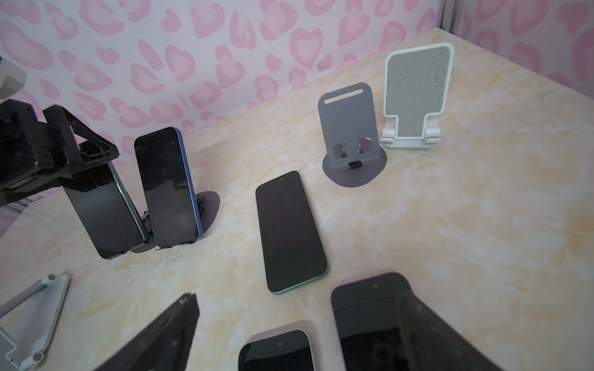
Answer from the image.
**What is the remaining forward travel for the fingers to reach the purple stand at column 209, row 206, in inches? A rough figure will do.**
9

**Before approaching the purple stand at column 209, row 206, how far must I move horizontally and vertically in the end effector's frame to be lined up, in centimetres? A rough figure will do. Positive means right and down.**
[-13, 9]

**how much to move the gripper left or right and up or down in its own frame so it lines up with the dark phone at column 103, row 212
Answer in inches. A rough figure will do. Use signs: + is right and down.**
[-10, 3]

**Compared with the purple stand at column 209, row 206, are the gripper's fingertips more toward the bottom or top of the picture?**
bottom

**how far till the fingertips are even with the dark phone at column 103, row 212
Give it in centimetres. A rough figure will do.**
18

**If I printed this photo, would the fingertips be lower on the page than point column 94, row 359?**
no

